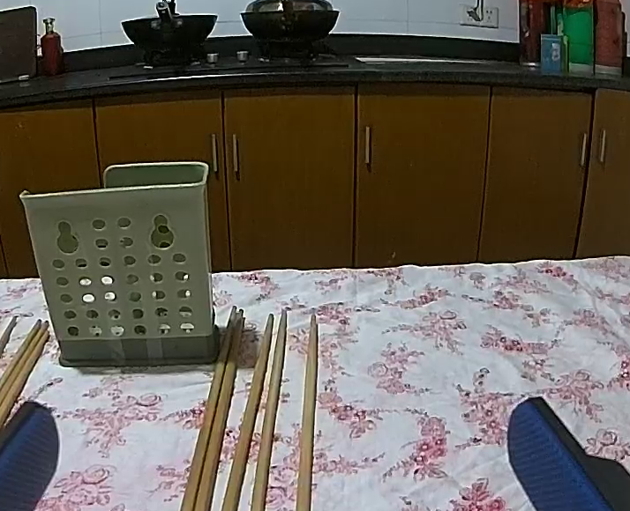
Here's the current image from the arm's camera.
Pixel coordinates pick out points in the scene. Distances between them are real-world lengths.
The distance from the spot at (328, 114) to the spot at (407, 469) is 4 ft.
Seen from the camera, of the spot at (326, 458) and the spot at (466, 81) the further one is the spot at (466, 81).
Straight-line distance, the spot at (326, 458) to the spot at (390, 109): 4 ft.
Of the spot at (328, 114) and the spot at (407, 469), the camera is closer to the spot at (407, 469).
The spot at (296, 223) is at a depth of 5 ft.
